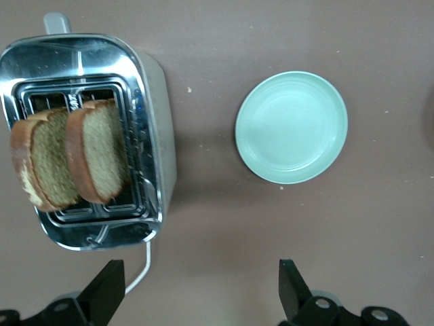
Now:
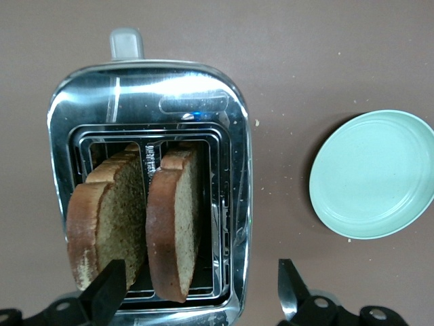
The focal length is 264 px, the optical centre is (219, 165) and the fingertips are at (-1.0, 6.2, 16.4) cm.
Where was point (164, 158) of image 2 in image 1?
[84, 103]
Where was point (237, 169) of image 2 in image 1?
[137, 109]
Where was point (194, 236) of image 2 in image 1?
[120, 167]
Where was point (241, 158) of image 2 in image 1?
[139, 101]
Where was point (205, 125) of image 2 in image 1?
[110, 78]
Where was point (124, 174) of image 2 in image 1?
[59, 118]
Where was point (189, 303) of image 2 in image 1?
[118, 216]
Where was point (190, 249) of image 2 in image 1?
[111, 171]
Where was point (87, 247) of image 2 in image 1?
[25, 158]
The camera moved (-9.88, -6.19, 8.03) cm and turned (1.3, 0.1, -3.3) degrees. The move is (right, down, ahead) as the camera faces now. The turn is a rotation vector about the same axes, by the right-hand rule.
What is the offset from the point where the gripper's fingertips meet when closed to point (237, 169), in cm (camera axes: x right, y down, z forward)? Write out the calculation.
In image 1: (137, 109)
Lens distortion: small
Without the rotation = (137, 109) rotated by (-1.3, -0.1, 3.3) degrees = (140, 111)
Shift in x = 140 - 237 = -97 px
Pixels from centre = 140 - 219 = -79 px
Depth = (focal length * move right - pixels from centre * move ahead) / shift = (264 * (-9.88) - (-79) * 8.03) / (-97) = (-2608.32 - (-634.37)) / (-97) = -1973.95 / (-97) = 20.4 cm
Right of the camera = (x - centre x) * depth / focal length = (237 - 219) * 20.4 / 264 = 1.4 cm
Down from the camera = (y - centre y) * depth / focal length = (169 - 165) * 20.4 / 264 = 0.3 cm
Offset = (right, down, depth) - fingertips = (1.4, 0.3, 20.4) - (-1.0, 6.2, 16.4) = (2.4, -5.9, 4.0) cm
Between the fingers? no
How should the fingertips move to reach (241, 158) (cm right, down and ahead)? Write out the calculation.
In image 1: (139, 101)
Lens distortion: small
Without the rotation = (139, 101) rotated by (-1.3, -0.1, 3.3) degrees = (143, 103)
Shift in x = 143 - 241 = -98 px
Pixels from centre = 143 - 219 = -76 px
Depth = (focal length * move right - pixels from centre * move ahead) / shift = (264 * (-9.88) - (-76) * 8.03) / (-98) = (-2608.32 - (-610.28)) / (-98) = -1998.04 / (-98) = 20.4 cm
Right of the camera = (x - centre x) * depth / focal length = (241 - 219) * 20.4 / 264 = 1.7 cm
Down from the camera = (y - centre y) * depth / focal length = (158 - 165) * 20.4 / 264 = -0.5 cm
Offset = (right, down, depth) - fingertips = (1.7, -0.5, 20.4) - (-1.0, 6.2, 16.4) = (2.7, -6.7, 4.0) cm
Between the fingers? no
